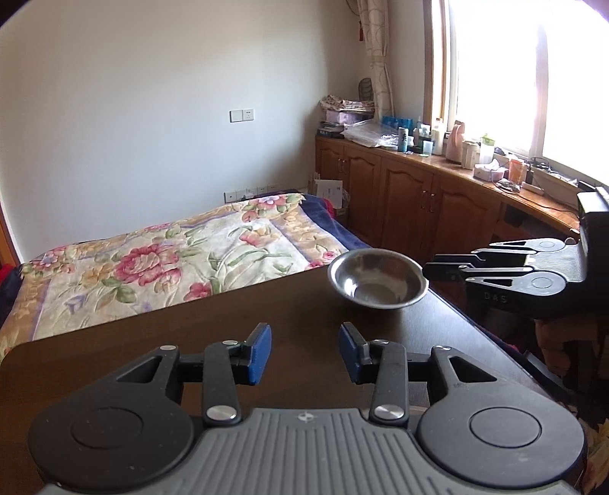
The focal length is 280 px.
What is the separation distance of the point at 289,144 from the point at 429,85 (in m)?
1.145

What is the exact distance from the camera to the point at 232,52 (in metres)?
1.514

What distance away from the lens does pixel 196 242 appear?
1084 mm

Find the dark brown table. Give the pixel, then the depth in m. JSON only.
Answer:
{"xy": [190, 328], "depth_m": 0.333}

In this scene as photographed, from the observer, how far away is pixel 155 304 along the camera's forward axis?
0.765 m

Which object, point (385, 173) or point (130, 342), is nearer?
point (130, 342)

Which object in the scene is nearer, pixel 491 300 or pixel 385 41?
pixel 491 300

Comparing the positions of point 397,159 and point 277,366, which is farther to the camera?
point 397,159

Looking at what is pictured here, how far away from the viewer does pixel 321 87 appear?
6.354 ft

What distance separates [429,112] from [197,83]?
156.0 cm

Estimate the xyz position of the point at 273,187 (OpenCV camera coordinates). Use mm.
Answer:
(-266, -614, 2193)

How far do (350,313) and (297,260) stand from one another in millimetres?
626

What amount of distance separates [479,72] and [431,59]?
1.089 ft

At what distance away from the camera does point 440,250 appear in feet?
4.502

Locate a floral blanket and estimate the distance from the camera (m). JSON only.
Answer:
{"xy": [171, 258], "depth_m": 0.978}

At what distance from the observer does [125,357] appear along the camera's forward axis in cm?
28.1

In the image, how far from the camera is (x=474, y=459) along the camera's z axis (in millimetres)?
40

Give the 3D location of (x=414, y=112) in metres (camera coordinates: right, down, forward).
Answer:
(0.740, -1.055, 1.663)

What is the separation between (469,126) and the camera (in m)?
1.312
